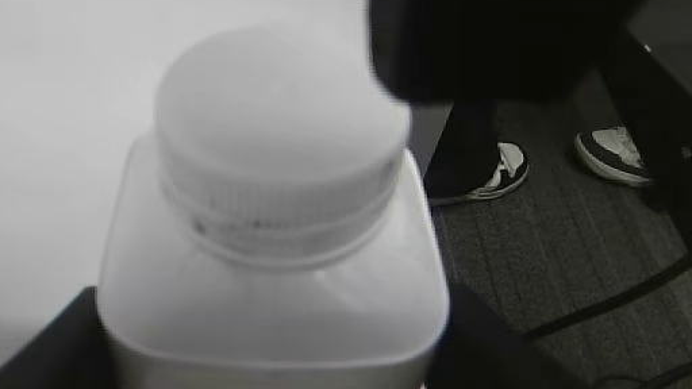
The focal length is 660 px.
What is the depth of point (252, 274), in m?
0.099
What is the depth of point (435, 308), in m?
0.104
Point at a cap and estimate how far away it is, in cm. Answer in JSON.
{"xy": [281, 138], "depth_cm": 9.3}
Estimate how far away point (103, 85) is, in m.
0.277
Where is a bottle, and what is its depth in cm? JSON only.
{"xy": [273, 314], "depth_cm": 9.8}
